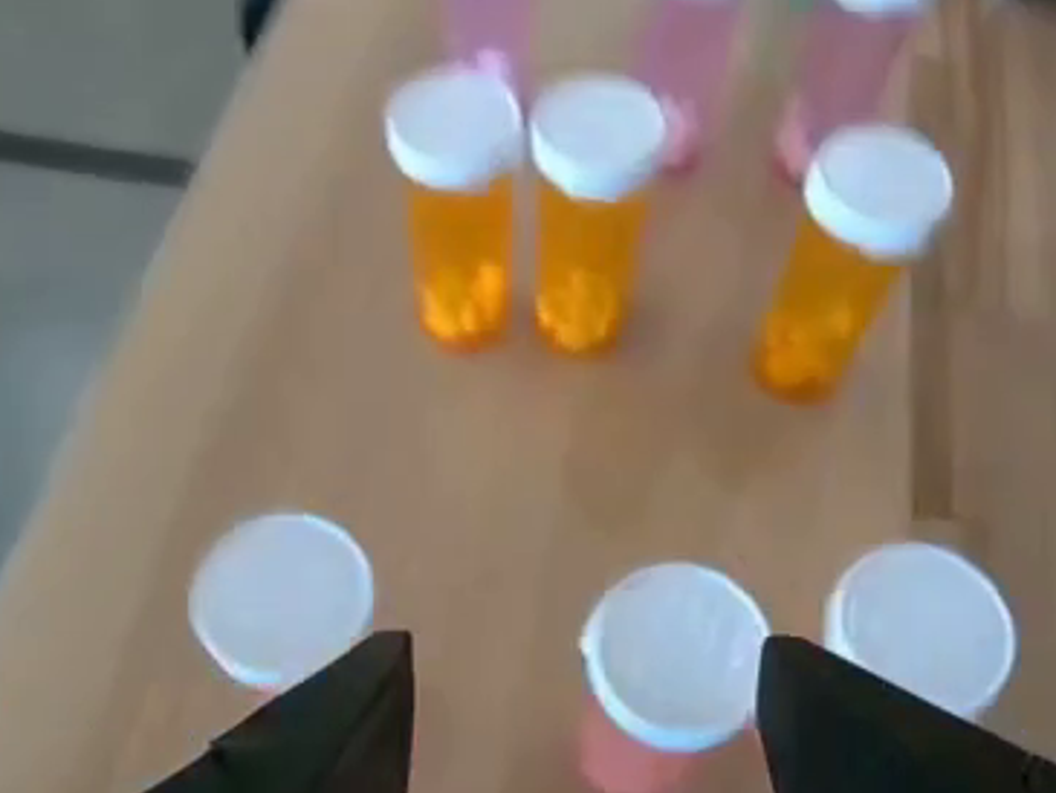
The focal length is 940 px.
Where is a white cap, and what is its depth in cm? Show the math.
Position in the image: (284, 577)
Edge pixels: (207, 645), (356, 545)
Size in the image = sqrt((356 - 207)^2 + (645 - 545)^2) = 179 px
Actual size: about 2.5 cm
Depth = focal length * actual size / size in the image = 940 * 2.5 / 179 = 13.1 cm
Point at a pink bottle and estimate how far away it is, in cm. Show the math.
Position in the image: (843, 62)
Edge pixels: (802, 54), (880, 92)
Size in the image = sqrt((880 - 802)^2 + (92 - 54)^2) = 87 px
Actual size: about 2.2 cm
Depth = focal length * actual size / size in the image = 940 * 2.2 / 87 = 23.8 cm
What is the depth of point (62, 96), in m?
1.66
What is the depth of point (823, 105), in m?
0.24
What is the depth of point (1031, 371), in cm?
41.0
